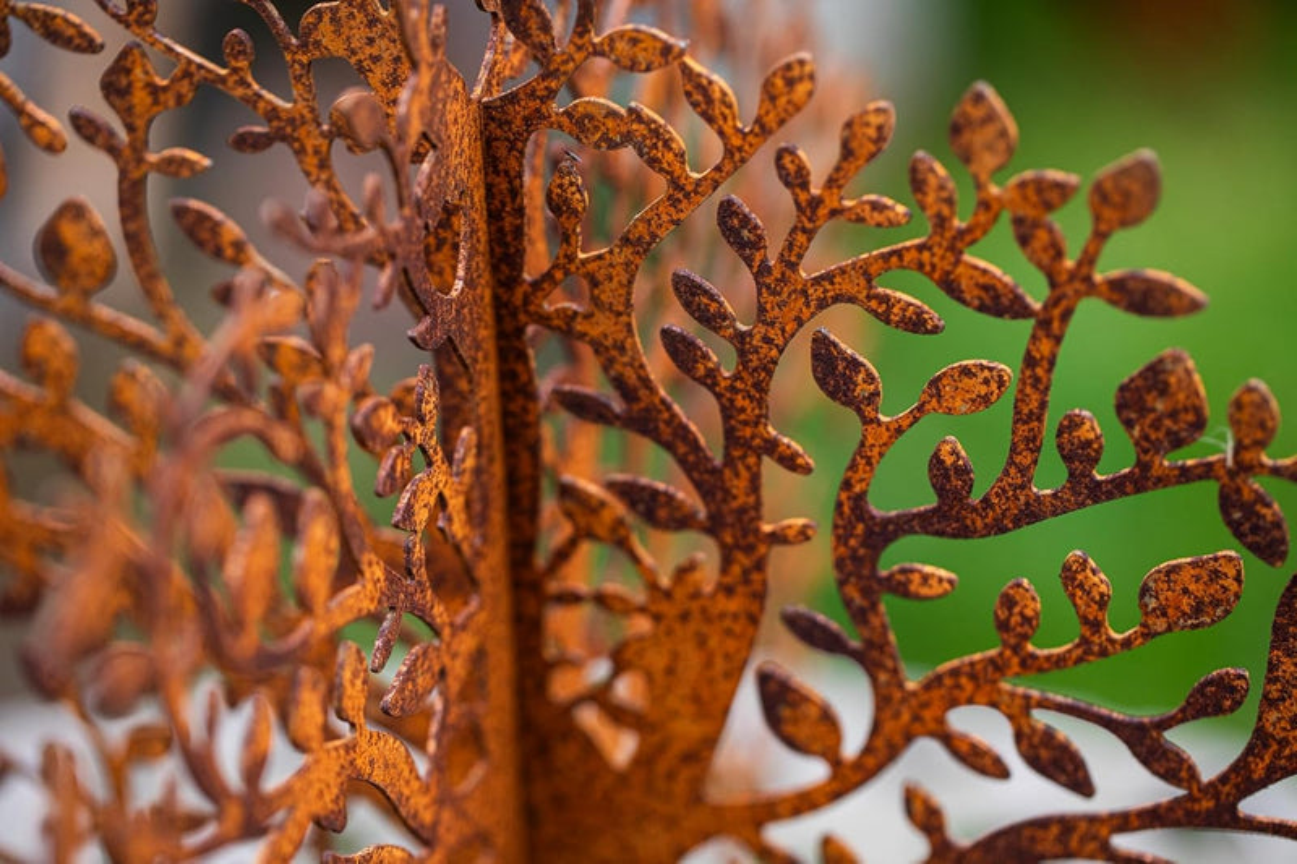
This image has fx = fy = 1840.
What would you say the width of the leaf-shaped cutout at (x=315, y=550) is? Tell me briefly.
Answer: Edge to edge, the leaf-shaped cutout at (x=315, y=550) spans 7mm.
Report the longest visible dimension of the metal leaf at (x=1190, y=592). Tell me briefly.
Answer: At full length, the metal leaf at (x=1190, y=592) measures close to 18mm.
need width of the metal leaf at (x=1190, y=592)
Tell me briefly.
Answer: The physical width of the metal leaf at (x=1190, y=592) comes out to 11mm.
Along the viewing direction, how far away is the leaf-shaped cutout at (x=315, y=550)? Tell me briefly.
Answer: The leaf-shaped cutout at (x=315, y=550) is at a depth of 299mm.
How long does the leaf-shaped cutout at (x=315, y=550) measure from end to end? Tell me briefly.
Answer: Physically, the leaf-shaped cutout at (x=315, y=550) is about 21mm in length.
